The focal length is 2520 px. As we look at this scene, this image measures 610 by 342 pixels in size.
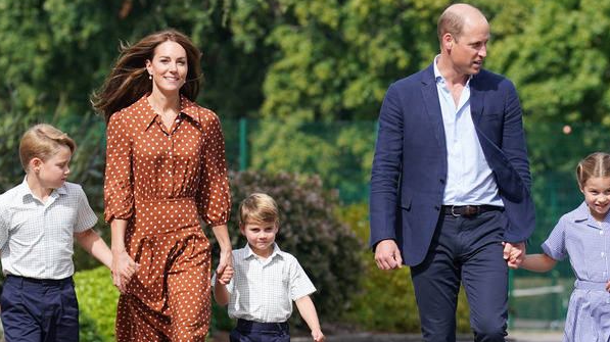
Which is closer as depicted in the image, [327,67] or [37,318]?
[37,318]

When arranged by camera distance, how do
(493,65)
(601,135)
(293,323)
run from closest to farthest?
(293,323) → (601,135) → (493,65)

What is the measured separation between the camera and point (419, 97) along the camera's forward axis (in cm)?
1196

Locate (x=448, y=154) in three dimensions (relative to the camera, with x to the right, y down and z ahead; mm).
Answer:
(671, -77, 11844)

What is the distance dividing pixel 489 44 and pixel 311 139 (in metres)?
20.0

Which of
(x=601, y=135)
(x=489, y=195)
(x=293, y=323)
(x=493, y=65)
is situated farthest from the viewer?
(x=493, y=65)

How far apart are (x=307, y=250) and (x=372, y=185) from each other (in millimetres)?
13658

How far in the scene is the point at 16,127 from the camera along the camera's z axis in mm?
25276

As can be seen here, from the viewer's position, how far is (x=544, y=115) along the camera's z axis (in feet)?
168

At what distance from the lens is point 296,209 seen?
25.2m

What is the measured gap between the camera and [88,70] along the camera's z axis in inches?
2240

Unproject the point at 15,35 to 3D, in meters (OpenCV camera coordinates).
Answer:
(-6.49, -3.05, 56.70)

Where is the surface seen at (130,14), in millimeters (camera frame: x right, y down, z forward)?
(-3689, -3301, 53338)

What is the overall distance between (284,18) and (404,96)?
4632cm

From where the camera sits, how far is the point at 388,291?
28.4 meters

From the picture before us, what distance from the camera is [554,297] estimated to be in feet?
127

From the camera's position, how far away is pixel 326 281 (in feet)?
84.2

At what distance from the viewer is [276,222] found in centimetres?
1256

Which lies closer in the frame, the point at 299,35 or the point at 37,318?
the point at 37,318

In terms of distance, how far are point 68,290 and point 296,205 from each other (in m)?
13.0

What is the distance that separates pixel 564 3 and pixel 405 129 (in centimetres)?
3932

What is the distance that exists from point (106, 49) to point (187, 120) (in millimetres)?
42996

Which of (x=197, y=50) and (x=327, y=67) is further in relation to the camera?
(x=327, y=67)
